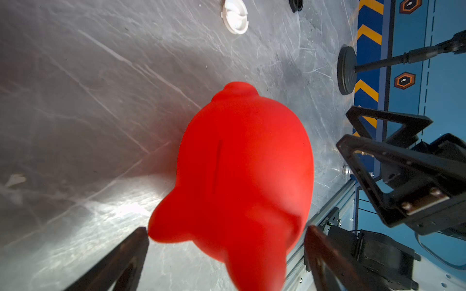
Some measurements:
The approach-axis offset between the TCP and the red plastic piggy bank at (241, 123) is 0.023 metres.
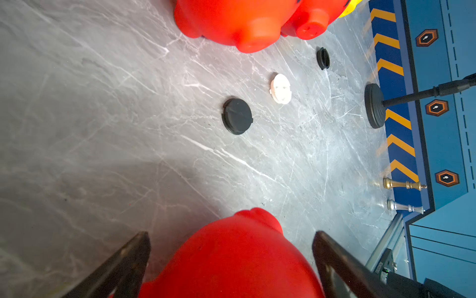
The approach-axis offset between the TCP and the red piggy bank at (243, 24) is 0.071 metres.
